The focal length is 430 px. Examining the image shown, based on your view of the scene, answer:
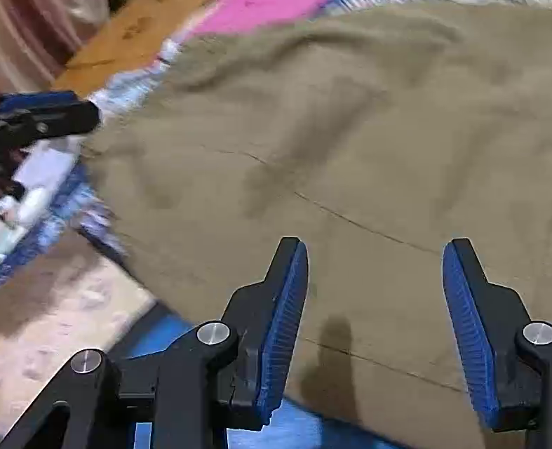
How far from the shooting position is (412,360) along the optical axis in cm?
14.6

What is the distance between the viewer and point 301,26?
0.291m

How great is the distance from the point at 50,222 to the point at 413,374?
42.7 centimetres

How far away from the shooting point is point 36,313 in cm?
22.0

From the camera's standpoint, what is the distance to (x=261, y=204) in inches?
7.98

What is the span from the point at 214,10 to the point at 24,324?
0.558m

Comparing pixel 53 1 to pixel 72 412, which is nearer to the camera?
pixel 72 412

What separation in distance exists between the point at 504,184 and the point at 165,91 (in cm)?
24.2

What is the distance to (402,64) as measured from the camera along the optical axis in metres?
0.246

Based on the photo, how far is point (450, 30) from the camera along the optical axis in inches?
9.87

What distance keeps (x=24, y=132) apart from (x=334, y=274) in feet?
0.547

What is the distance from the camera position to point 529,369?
67 millimetres

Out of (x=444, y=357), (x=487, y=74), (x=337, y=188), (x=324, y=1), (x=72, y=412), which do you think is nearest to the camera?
(x=72, y=412)

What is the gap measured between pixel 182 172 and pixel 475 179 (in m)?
0.152

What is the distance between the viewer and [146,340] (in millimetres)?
181

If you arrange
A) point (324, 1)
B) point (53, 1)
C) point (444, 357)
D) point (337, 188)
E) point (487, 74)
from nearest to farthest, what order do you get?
point (444, 357), point (337, 188), point (487, 74), point (324, 1), point (53, 1)

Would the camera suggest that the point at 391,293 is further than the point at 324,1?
No

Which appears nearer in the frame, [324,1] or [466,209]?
[466,209]

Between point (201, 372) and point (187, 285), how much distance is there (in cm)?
11.1

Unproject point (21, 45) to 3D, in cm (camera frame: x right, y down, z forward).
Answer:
(-104.9, -62.3, 139.5)

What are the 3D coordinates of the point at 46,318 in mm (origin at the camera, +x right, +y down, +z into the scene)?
(-128, 56, 213)

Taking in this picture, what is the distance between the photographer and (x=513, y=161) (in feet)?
0.629

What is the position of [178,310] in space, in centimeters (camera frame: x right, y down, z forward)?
(-4.2, 3.7, 17.9)
